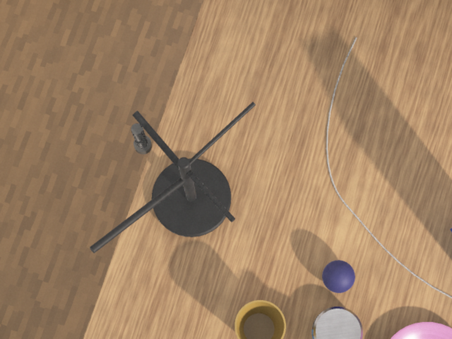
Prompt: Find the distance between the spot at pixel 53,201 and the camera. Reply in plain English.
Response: Measured from the camera, the spot at pixel 53,201 is 241 cm away.

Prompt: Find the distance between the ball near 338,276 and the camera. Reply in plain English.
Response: Measured from the camera, the ball near 338,276 is 148 cm away.

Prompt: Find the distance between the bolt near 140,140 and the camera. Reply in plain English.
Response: Measured from the camera, the bolt near 140,140 is 146 cm away.

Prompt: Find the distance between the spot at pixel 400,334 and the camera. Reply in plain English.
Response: Measured from the camera, the spot at pixel 400,334 is 149 cm away.

